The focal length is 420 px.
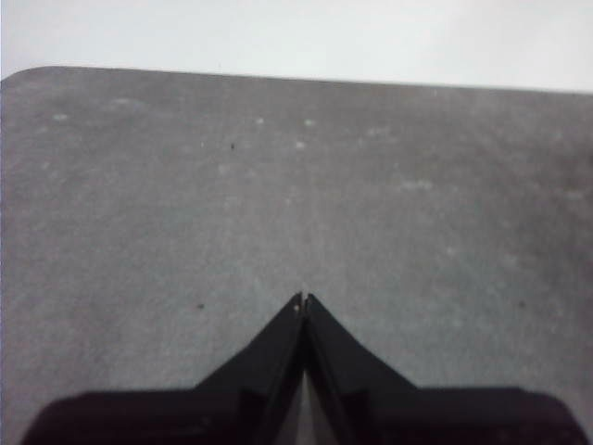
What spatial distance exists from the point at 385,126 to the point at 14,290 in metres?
0.436

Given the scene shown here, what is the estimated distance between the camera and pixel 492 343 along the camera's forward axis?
262 millimetres

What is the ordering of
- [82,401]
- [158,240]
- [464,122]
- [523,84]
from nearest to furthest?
1. [82,401]
2. [158,240]
3. [464,122]
4. [523,84]

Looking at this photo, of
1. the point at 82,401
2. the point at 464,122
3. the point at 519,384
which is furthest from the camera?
the point at 464,122

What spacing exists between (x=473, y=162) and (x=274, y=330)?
0.429 metres

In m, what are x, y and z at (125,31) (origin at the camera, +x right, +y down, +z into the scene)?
(-0.269, -0.289, 0.640)

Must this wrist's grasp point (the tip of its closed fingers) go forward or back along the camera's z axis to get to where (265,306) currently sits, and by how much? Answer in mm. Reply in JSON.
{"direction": "forward", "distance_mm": 141}

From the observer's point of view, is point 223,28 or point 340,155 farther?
point 223,28

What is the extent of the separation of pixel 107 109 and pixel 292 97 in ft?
0.814

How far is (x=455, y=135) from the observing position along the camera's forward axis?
535 millimetres

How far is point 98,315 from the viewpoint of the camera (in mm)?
259

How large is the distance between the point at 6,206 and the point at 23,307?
12.9 centimetres

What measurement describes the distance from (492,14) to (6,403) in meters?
0.752

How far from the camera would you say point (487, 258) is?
33.3 centimetres

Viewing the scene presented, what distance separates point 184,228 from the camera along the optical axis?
0.337 meters

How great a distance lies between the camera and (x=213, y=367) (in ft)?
0.767

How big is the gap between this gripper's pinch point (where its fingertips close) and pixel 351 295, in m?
0.160

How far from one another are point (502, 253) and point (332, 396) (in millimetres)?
299

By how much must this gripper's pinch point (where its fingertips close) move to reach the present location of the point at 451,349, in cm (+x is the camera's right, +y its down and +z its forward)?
(9.0, 5.0, 12.4)

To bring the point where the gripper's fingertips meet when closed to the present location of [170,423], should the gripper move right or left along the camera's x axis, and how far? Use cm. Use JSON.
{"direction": "left", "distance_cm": 1.6}

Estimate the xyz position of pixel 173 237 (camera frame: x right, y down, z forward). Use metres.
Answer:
(-0.101, 0.011, 0.326)

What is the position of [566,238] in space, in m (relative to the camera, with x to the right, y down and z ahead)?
(0.225, 0.013, 0.362)

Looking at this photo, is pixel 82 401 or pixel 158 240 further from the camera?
pixel 158 240

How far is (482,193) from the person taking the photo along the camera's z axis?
0.418 m

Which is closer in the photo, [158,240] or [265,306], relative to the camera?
[265,306]

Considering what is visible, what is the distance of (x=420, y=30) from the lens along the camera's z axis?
2.174 feet

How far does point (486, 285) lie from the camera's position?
0.306 m
